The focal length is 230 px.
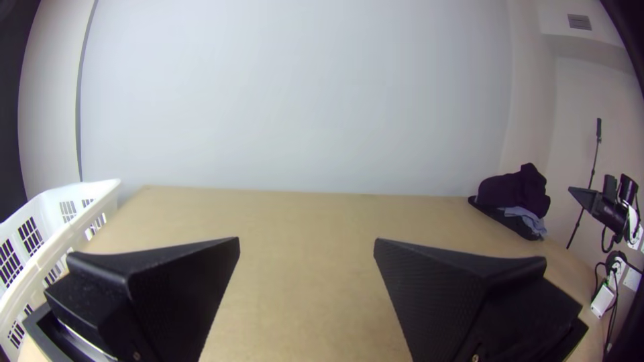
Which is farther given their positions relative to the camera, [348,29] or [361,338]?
[348,29]

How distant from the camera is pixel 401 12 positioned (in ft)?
1.87

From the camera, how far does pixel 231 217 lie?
16.46 inches

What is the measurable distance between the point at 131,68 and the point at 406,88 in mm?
873

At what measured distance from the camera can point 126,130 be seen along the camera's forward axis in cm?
53.1

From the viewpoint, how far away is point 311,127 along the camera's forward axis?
2.133 feet

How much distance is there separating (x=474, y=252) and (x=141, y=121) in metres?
0.91

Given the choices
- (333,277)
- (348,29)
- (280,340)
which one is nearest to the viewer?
(280,340)

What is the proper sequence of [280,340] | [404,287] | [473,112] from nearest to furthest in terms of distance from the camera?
[404,287], [280,340], [473,112]

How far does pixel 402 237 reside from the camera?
419 mm

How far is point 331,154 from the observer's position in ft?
2.26

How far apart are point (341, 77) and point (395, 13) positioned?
1.071 ft

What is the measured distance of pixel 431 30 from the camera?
1.995ft

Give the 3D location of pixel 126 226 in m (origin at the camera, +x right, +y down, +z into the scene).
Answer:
(-0.317, 0.073, 0.314)

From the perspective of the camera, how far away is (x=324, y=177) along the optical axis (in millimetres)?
710

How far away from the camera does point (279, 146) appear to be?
648 millimetres

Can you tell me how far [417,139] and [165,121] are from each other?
0.81m

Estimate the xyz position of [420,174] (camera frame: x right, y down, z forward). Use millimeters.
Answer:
(429, -40, 789)

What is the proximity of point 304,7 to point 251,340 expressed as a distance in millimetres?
747

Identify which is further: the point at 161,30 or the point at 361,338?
the point at 161,30

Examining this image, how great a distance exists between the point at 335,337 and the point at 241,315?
0.10 metres

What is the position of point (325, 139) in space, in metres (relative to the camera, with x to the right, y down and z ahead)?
(0.058, -0.136, 0.670)
